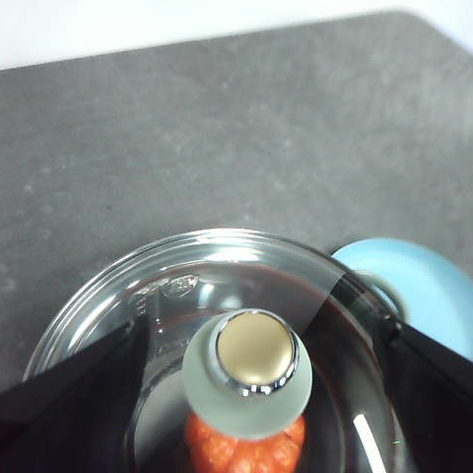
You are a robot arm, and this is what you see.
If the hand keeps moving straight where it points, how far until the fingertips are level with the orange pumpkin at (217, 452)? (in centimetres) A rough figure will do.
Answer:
around 10 cm
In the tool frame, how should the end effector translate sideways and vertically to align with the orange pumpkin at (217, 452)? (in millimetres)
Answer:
left by 28 mm and down by 153 mm
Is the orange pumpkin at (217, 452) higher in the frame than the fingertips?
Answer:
no
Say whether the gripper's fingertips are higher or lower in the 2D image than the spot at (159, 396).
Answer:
higher
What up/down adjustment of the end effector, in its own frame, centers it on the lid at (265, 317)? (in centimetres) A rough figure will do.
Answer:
down by 5 cm
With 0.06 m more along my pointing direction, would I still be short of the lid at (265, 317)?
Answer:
yes
